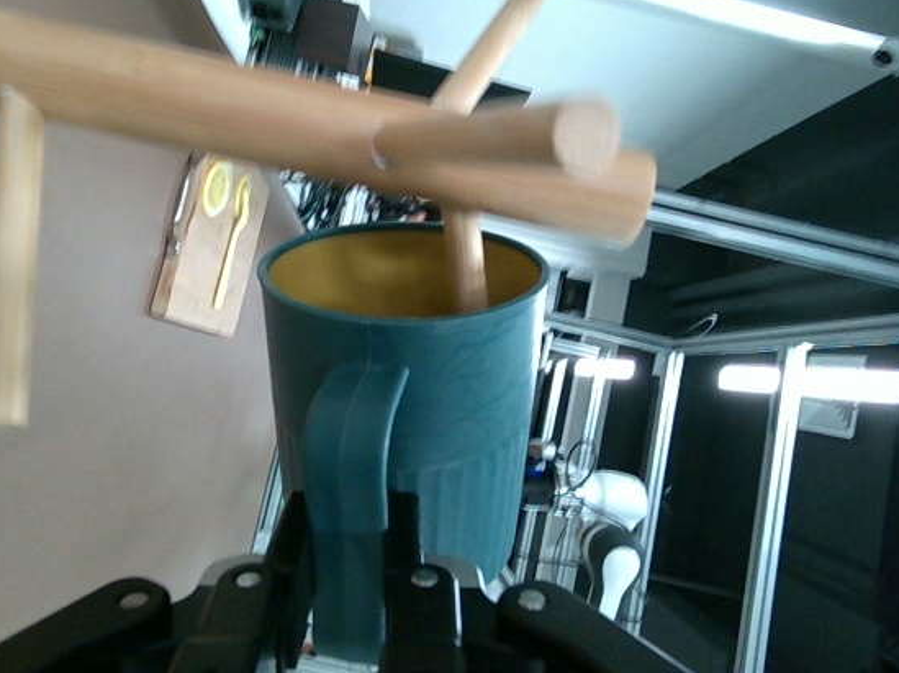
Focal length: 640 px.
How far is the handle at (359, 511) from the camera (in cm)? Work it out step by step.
Real size ~ 1.6 cm
Edge pixels: (308, 507), (387, 514)
Size in pixels = sqrt((387 - 308)**2 + (514 - 507)**2) = 79 px
Depth = focal length * real size / size in pixels = 640 * 1.6 / 79 = 13.0 cm
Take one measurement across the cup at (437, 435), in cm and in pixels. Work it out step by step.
Real size ~ 7.0 cm
Edge pixels: (280, 453), (529, 425)
Size in pixels = sqrt((529 - 280)**2 + (453 - 425)**2) = 251 px
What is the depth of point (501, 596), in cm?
11.1
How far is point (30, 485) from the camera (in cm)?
48.2
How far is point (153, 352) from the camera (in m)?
0.689
